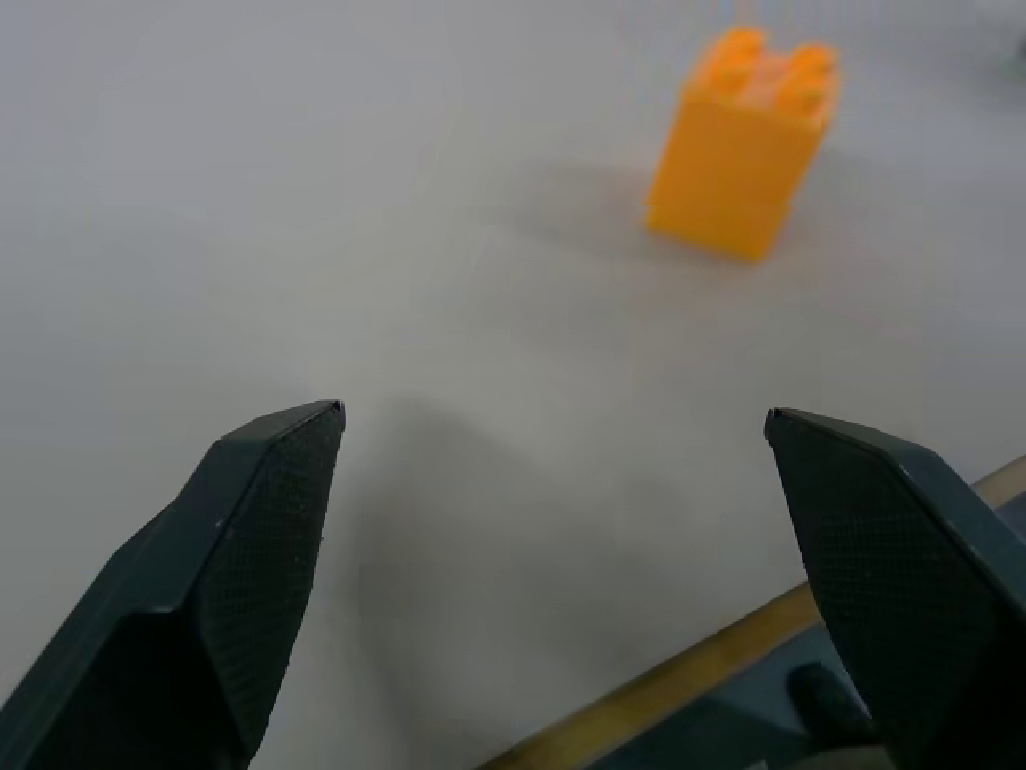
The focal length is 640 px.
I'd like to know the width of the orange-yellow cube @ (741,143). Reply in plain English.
The orange-yellow cube @ (741,143) is roughly 3.2 centimeters across.
